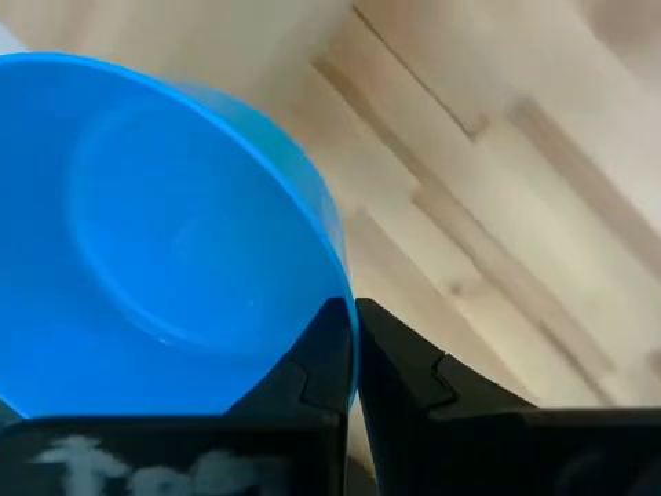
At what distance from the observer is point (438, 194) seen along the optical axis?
0.317m

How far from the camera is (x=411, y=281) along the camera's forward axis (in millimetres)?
344

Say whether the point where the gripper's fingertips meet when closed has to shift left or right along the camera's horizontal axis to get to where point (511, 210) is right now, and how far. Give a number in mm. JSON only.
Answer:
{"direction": "right", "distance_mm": 115}

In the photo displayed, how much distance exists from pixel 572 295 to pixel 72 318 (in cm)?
30.0

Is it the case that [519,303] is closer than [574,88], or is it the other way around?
[574,88]

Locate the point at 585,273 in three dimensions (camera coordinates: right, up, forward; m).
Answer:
(0.170, -0.017, 0.302)

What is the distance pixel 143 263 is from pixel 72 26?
0.340 metres

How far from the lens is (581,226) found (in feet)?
0.964

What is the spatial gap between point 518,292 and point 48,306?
287 mm

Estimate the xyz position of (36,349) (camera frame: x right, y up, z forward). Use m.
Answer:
(-0.089, -0.031, 0.133)

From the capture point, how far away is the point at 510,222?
0.308 meters

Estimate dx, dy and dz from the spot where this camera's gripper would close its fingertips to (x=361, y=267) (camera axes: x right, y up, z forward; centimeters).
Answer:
(1.7, 0.3, 24.4)

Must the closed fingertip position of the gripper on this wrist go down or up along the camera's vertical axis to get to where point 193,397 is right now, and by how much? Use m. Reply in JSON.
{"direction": "down", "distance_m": 0.029}

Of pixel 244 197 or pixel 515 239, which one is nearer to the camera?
pixel 244 197

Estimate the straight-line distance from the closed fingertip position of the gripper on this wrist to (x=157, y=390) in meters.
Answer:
0.076

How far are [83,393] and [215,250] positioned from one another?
59 millimetres

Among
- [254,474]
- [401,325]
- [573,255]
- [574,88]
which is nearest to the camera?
[254,474]

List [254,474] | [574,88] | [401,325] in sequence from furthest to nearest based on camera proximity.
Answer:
[574,88] → [401,325] → [254,474]

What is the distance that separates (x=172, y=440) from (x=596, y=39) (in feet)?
1.028

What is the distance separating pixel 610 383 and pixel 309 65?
31.1cm

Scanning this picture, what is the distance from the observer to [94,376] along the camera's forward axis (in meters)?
0.138

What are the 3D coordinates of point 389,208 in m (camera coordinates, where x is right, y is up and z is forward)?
(0.043, 0.029, 0.332)

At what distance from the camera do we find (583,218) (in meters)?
0.292

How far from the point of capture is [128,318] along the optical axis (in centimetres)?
15.3

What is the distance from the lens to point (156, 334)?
0.507 feet

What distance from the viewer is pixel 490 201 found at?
12.10 inches

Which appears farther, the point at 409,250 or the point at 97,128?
the point at 409,250
